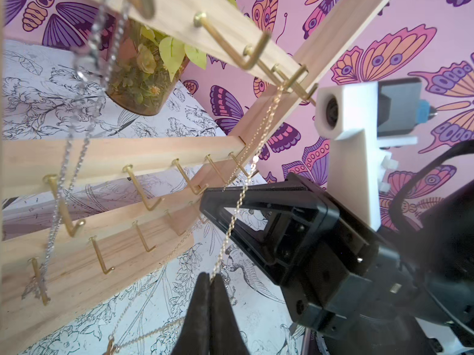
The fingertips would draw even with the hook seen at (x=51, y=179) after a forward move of 0.03 m.
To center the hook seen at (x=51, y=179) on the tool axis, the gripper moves 0.08 m left and 0.04 m up.
